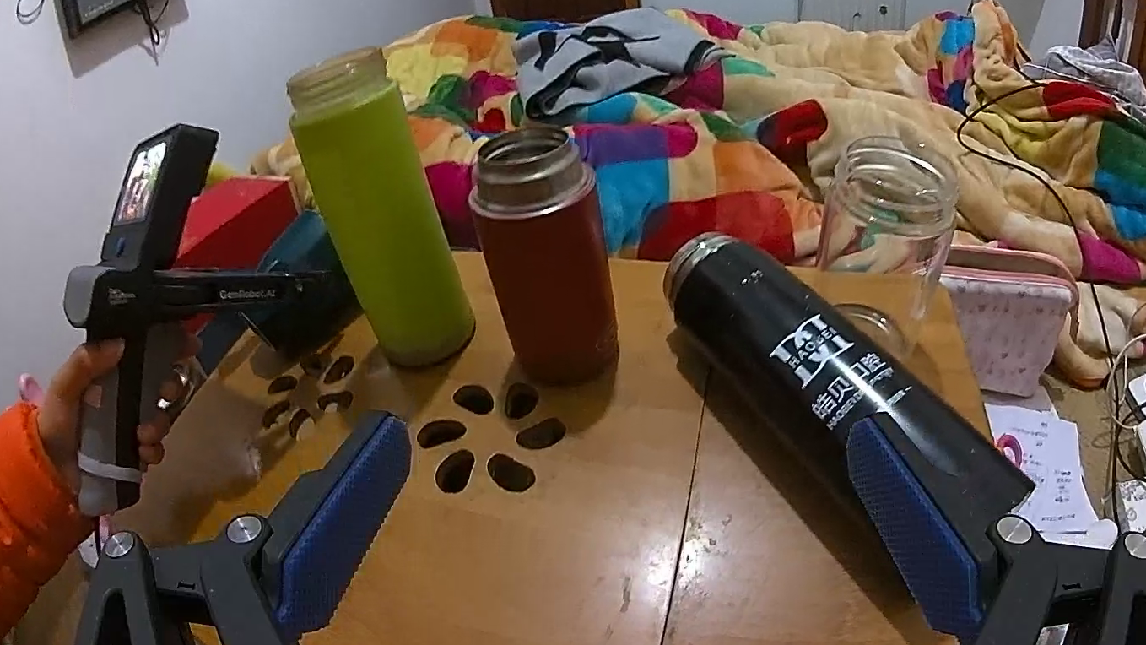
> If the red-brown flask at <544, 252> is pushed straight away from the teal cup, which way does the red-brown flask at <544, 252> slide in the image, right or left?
Right
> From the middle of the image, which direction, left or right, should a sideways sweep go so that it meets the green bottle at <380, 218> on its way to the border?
Left
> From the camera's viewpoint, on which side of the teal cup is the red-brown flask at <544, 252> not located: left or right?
Left
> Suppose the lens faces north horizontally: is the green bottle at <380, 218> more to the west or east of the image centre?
West
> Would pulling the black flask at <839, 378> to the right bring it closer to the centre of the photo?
No
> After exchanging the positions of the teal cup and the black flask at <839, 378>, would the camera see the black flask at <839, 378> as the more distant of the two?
Yes
